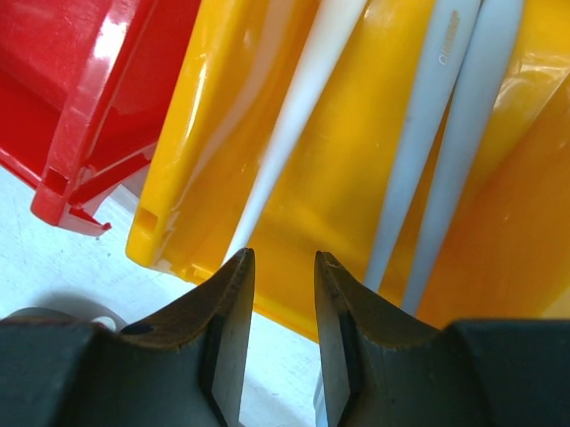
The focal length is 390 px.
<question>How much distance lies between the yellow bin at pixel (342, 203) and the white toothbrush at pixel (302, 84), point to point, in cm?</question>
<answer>I'd say 6.5 centimetres.</answer>
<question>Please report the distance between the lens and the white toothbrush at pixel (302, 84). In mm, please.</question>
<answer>Maybe 129 millimetres.</answer>
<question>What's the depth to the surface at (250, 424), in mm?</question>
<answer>Depth: 260 millimetres.</answer>
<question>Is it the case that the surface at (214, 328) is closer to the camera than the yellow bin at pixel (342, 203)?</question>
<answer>Yes.</answer>
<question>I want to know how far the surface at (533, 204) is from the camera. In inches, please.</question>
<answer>I'd estimate 4.9 inches.</answer>
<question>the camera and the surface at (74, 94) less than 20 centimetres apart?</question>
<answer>Yes.</answer>
